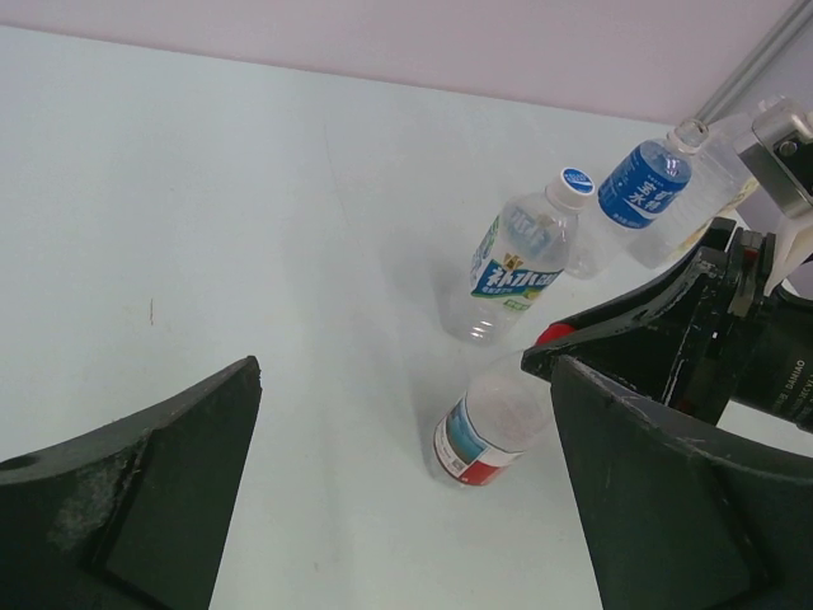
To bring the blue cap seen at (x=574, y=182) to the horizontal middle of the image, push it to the left.
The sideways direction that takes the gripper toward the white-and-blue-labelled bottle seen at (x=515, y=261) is right.
